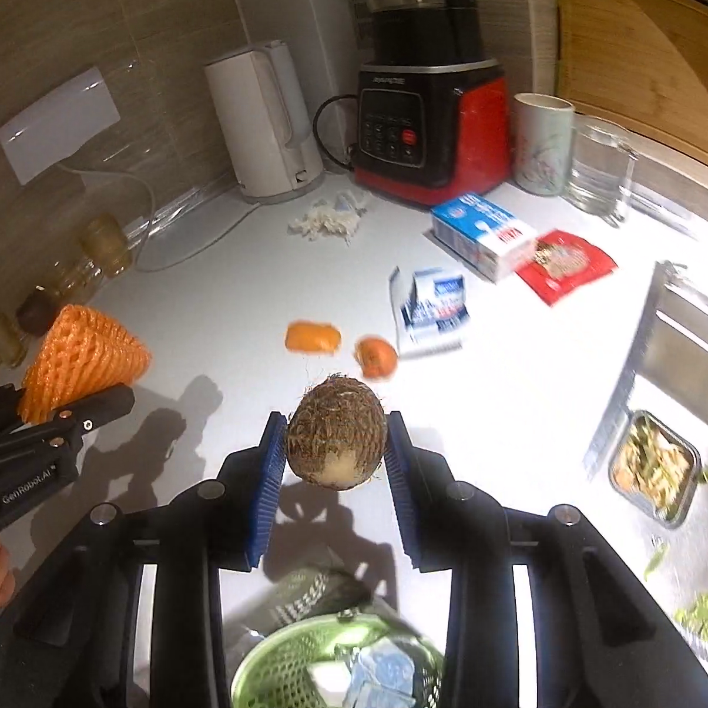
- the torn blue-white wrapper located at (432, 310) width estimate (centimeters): 7
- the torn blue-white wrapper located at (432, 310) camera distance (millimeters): 328
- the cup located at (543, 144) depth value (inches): 15
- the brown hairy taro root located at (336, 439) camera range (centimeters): 10
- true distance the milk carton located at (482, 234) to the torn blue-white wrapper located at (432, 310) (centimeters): 10
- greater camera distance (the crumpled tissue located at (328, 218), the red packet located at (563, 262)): crumpled tissue
